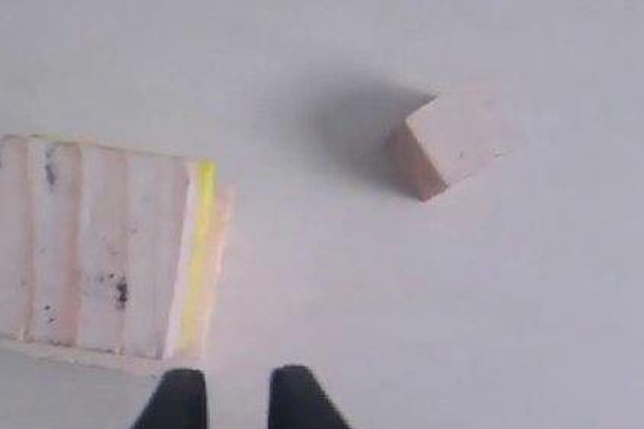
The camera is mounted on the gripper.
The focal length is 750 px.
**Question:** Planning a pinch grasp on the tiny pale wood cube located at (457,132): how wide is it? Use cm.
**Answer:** 5.3

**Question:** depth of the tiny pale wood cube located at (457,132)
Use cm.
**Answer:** 34.9

